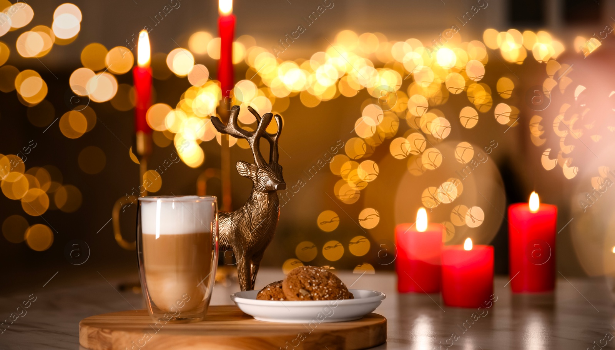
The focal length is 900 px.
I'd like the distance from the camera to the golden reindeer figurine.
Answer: 103.8 centimeters.
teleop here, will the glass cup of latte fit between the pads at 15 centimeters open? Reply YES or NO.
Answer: YES.
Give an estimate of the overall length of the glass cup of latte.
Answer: 12.8 centimeters.
